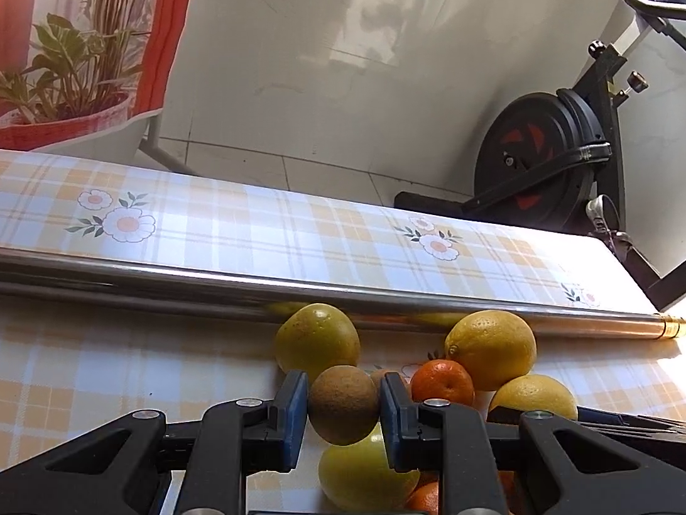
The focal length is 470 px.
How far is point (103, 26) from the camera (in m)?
0.741
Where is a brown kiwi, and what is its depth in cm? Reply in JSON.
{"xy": [343, 402], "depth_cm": 13.8}
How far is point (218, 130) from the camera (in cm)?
133.7
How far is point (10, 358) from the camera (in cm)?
20.4
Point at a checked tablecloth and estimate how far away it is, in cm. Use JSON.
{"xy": [4, 380], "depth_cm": 19.4}
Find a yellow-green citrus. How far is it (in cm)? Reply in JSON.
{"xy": [359, 471], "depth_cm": 20.0}
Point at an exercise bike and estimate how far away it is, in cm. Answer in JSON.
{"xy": [544, 160], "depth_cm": 117.2}
